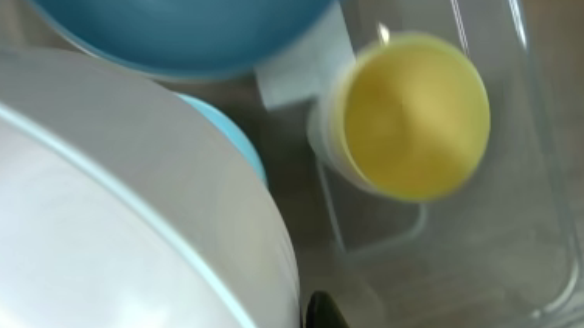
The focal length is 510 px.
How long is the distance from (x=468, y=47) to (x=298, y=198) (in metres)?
0.171

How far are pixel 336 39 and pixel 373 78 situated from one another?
0.121 meters

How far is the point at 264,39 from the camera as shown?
295 millimetres

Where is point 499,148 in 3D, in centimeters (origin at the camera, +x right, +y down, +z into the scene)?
(15.9, -1.2, 38.1)

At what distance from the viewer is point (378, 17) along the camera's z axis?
0.359 m

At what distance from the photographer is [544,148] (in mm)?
388

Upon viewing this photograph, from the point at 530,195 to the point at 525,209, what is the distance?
1.1 cm

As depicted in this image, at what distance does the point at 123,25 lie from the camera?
298 mm

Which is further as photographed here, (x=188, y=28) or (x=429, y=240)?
(x=429, y=240)

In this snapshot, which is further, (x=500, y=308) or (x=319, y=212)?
(x=500, y=308)

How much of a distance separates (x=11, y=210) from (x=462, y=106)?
0.197 metres

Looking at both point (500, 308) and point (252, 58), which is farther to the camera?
point (500, 308)

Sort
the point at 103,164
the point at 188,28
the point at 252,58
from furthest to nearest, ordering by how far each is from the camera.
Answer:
the point at 188,28 > the point at 252,58 > the point at 103,164

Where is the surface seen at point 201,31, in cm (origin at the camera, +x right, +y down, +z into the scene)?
(-5.7, -8.3, 31.2)

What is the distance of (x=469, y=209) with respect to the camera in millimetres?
378

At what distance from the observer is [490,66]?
1.238ft

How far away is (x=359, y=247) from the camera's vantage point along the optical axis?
363 mm

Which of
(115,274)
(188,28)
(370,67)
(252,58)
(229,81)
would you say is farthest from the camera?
(229,81)

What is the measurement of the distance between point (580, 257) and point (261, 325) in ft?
1.336

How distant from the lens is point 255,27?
308 mm

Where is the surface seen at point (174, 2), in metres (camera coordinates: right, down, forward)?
(-0.074, -0.102, 0.313)

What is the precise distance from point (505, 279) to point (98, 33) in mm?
332

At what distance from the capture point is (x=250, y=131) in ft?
1.131
